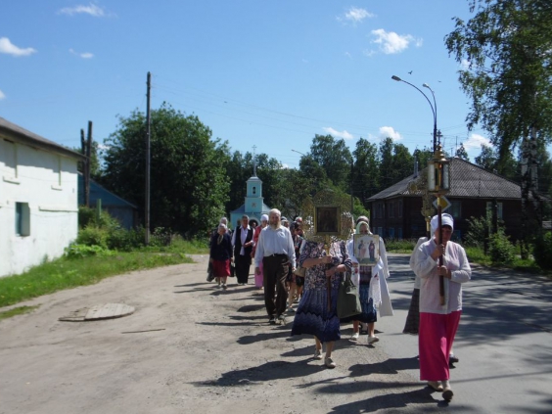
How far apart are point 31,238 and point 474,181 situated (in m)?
41.6

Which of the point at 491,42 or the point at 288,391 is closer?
the point at 288,391

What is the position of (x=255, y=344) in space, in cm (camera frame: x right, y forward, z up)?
(-30, 858, -204)

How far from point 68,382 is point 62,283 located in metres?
10.9

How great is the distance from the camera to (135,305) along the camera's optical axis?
42.9 ft

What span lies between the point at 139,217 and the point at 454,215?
89.2ft

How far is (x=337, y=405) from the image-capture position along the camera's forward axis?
5.51 m

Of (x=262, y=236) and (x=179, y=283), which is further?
(x=179, y=283)

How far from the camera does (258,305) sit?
1271 centimetres

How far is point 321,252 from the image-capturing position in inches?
282

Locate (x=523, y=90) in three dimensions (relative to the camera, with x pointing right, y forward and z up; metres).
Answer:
(9.10, 21.18, 4.29)

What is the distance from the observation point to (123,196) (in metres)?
44.7

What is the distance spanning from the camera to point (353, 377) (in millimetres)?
6540

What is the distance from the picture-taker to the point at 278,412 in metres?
5.35

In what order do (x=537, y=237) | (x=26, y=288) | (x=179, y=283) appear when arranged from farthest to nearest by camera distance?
(x=537, y=237)
(x=179, y=283)
(x=26, y=288)

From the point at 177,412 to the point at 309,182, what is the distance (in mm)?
61199

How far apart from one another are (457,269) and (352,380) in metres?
1.70

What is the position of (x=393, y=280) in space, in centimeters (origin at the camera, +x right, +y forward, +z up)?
(400, 1951, -249)

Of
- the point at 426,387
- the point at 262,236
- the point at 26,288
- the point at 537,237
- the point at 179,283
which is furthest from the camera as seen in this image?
the point at 537,237

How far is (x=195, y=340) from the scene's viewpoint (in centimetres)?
891

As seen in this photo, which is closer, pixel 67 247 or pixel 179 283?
pixel 179 283

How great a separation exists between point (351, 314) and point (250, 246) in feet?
28.6

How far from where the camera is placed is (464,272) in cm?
597
